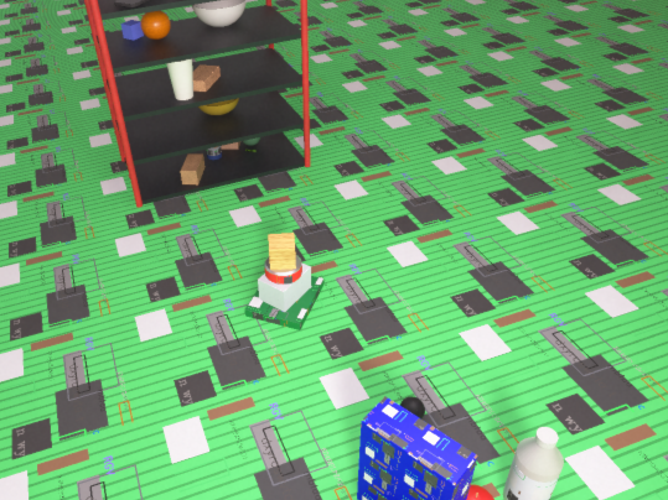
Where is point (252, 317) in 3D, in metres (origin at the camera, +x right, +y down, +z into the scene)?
(-0.190, 0.155, 1.410)

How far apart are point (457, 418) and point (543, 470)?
24.2 centimetres

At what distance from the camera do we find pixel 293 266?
4.466ft

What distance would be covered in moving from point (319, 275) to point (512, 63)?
1509 mm

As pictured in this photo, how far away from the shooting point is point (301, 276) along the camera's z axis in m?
1.405

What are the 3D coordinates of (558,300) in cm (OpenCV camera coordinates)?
(50.4, 11.3, 147.6)

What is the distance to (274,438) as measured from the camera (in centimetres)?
116.2

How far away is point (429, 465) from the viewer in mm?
883

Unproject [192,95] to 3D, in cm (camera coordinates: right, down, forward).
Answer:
(-39.7, -43.4, 168.8)

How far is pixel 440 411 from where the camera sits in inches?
48.18

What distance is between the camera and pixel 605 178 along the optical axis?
6.178ft

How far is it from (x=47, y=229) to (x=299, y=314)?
816mm

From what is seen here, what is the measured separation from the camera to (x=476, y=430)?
1193mm

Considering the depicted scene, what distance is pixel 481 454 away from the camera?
115.2 cm

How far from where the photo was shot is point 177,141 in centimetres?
176.8
